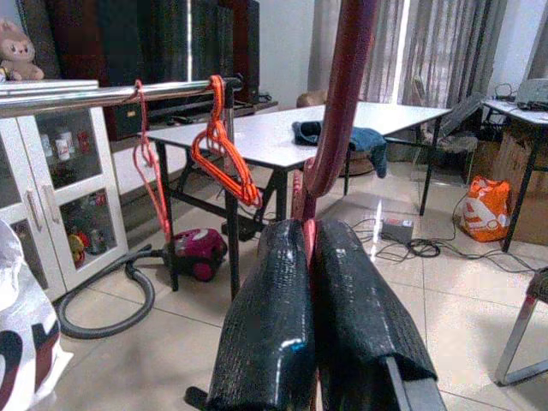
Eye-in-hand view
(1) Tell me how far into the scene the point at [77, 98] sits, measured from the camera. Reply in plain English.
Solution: The point at [77, 98] sits about 398 mm away.
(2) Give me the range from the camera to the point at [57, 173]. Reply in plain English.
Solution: Its depth is about 1253 mm.
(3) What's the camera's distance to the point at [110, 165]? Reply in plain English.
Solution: Approximately 1422 mm.
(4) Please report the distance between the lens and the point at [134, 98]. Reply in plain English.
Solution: Around 461 mm.
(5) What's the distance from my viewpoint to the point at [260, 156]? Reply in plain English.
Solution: It's 939 mm away.
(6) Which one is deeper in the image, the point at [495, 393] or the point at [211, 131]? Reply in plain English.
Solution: It would be the point at [495, 393].
